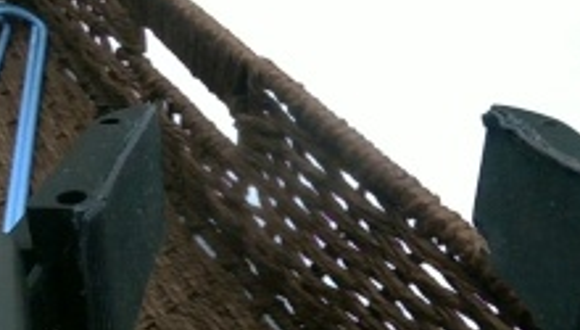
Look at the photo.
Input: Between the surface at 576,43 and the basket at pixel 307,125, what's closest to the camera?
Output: basket at pixel 307,125
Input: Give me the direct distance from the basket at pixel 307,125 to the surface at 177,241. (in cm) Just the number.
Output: 11.6
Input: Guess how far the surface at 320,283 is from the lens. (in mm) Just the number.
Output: 215
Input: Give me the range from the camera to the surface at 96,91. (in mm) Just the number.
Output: 325
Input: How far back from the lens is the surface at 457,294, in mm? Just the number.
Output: 163
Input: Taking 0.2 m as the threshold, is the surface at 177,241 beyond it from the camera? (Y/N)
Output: Y
